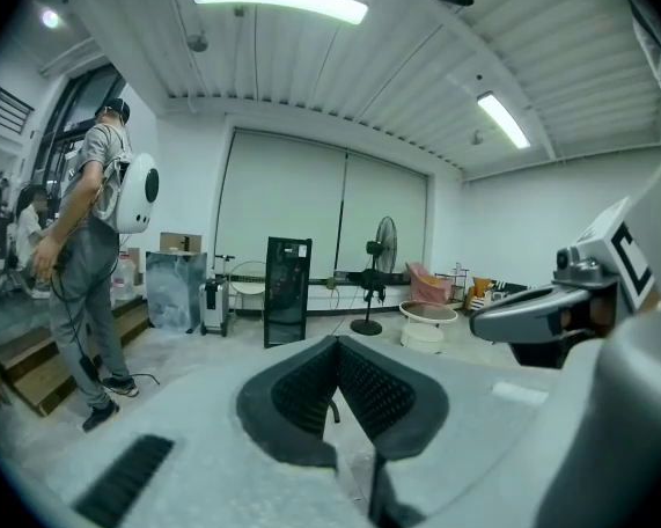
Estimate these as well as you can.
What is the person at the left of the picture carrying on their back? It is a white, hard-looking backpack with a dark round spot on it.
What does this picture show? A wide-angle view from a robot's gripper shows a white-walled room with assorted furniture and equipment, and a person standing on the left with their back to the camera.
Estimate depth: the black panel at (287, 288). Looking through the camera, the black panel at (287, 288) is about 1.56 m away.
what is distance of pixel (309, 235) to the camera The distance from the camera to pixel (309, 235) is 2.60 m.
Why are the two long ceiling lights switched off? They aren't off; both ceiling lights are lit.
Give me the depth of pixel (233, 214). Pixel (233, 214) sits 2.22 m from the camera.
